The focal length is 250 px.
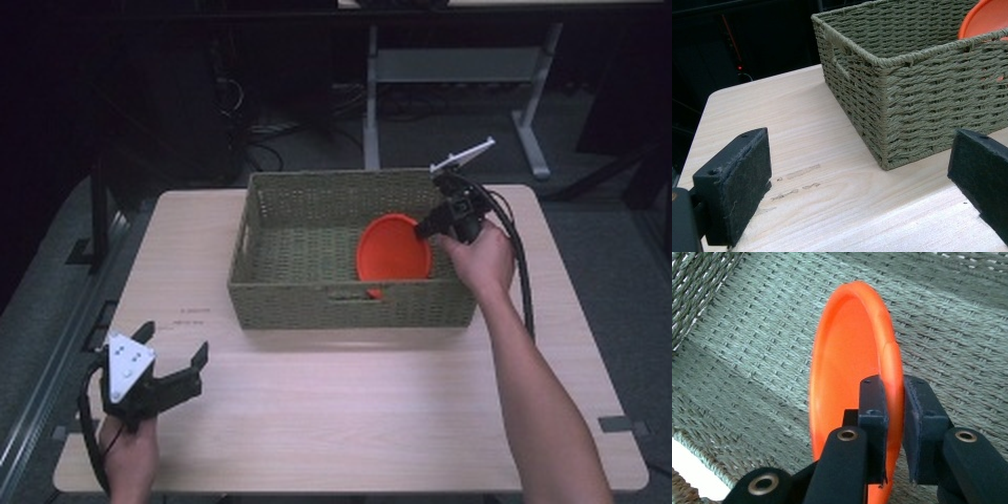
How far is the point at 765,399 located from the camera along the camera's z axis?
268 millimetres

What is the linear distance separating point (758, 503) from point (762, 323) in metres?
0.268

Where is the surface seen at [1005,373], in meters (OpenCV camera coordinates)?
(0.136, -0.004, 0.191)

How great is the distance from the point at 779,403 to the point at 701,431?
0.069m

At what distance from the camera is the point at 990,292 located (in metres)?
0.210

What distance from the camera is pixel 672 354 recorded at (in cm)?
32.5

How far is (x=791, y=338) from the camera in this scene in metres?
0.275

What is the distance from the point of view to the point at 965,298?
0.713 ft

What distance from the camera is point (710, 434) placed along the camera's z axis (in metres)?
0.229

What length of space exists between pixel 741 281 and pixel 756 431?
0.189 m

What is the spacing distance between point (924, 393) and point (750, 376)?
234mm

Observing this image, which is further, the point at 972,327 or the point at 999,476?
the point at 972,327

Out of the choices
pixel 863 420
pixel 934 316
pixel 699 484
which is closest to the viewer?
pixel 863 420

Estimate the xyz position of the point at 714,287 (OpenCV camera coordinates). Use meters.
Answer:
(-0.153, -0.111, 0.323)

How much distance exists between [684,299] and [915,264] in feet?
0.853

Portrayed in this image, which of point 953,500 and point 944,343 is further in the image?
point 944,343

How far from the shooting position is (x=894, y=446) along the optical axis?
0.086 metres

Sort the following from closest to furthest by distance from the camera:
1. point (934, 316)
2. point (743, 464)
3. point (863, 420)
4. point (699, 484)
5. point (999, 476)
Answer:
point (999, 476)
point (863, 420)
point (743, 464)
point (934, 316)
point (699, 484)

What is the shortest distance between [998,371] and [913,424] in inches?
6.33

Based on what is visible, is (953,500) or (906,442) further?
(906,442)

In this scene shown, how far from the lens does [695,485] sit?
0.278 metres

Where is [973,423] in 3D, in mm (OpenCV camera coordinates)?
(107, 37, 190)

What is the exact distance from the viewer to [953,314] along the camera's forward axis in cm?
21.8
